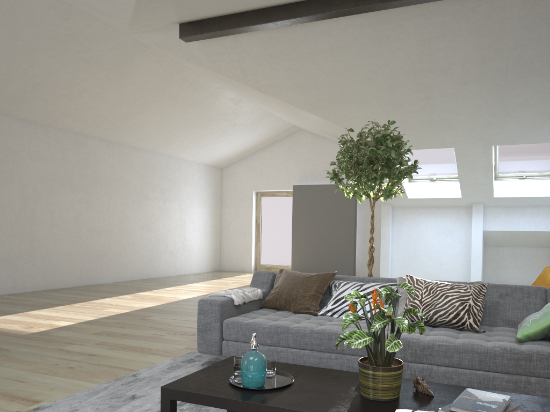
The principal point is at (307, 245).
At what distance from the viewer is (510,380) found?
8.67 feet

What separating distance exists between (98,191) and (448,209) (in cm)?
695

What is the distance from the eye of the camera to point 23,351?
13.0 ft

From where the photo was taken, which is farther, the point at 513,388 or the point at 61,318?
the point at 61,318

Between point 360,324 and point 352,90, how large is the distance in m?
4.53

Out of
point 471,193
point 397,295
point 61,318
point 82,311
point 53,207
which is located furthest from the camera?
point 471,193

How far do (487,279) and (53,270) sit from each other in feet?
28.2

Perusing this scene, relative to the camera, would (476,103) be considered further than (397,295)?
Yes

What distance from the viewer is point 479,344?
2719 mm

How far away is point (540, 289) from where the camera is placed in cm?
333

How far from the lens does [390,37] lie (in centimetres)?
576

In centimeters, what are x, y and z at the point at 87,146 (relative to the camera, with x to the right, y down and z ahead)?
(-406, -183, 879)

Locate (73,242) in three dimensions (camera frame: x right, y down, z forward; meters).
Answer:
(-4.21, -0.05, 8.56)

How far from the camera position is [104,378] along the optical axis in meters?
3.27

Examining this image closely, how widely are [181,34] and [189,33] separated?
130mm

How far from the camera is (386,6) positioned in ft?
16.8

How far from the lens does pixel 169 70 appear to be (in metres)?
7.62

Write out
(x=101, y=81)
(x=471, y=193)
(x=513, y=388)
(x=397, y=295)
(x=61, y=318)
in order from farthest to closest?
(x=471, y=193), (x=101, y=81), (x=61, y=318), (x=513, y=388), (x=397, y=295)

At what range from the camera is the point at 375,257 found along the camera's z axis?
37.2 ft

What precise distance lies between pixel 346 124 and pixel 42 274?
5630 mm

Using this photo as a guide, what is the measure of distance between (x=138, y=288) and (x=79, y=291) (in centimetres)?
98

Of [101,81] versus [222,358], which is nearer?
[222,358]

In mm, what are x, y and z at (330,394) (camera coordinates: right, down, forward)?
(97, 640, 2052)
